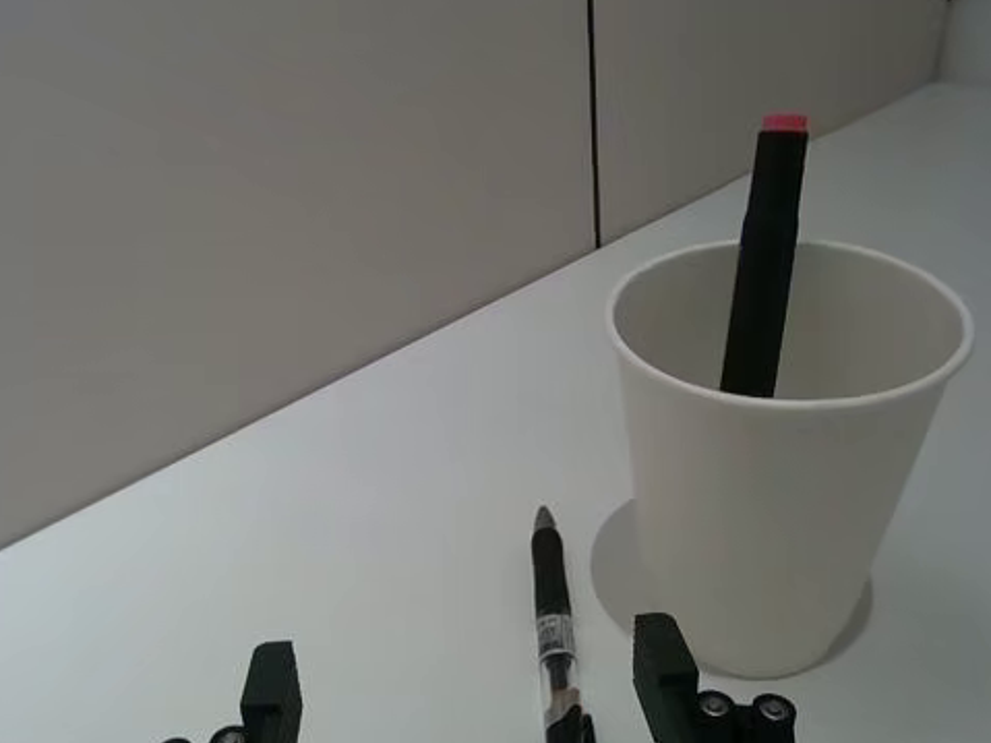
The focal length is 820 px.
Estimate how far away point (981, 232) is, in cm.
47.0
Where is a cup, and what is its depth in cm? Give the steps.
Location: (768, 495)
Edges: (622, 380), (895, 504)
Size in the image = √((895 − 622)² + (504 − 380)²) = 300 px
Real size ≈ 7.9 cm
Depth = focal length × real size / size in the image = 820 × 7.9 / 300 = 21.6 cm
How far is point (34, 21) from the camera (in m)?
0.29
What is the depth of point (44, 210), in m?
0.32
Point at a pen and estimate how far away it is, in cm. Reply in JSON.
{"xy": [569, 733], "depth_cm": 23.4}
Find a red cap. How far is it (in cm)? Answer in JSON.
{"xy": [776, 123], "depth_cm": 22.6}
